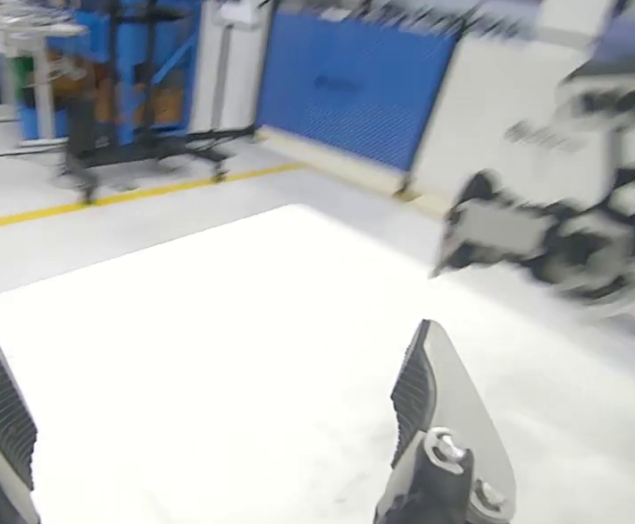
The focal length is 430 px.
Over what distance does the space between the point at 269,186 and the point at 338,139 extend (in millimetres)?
930

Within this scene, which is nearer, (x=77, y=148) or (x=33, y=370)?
(x=33, y=370)

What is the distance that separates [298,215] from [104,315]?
1.364 ft

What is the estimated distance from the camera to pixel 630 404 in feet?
1.813

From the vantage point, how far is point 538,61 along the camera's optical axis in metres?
2.844

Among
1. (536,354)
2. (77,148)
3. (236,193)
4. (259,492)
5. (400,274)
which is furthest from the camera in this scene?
(236,193)

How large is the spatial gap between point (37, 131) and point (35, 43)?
57.8 centimetres

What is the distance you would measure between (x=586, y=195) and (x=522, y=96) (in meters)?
0.703

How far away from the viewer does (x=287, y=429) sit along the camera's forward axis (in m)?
0.349

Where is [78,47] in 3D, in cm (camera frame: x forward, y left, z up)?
(241.5, 141.6, 131.1)

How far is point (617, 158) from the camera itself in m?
0.328

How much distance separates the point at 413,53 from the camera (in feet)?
10.249

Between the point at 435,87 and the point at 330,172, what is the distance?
2.847ft

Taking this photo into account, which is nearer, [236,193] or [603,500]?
[603,500]

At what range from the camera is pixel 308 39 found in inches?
133.43

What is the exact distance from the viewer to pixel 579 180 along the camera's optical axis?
2.933m

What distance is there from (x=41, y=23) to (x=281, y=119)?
1.941 m

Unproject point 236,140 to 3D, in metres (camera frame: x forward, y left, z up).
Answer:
(3.530, 0.655, 0.988)

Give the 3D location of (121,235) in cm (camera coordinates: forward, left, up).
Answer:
(191.0, 91.8, 13.6)

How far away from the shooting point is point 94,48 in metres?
2.450

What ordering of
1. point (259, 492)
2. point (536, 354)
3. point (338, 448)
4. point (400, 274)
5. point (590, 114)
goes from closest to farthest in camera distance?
point (259, 492) < point (590, 114) < point (338, 448) < point (536, 354) < point (400, 274)

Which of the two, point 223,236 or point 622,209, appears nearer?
point 622,209

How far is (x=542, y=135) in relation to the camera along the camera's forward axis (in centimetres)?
295.0
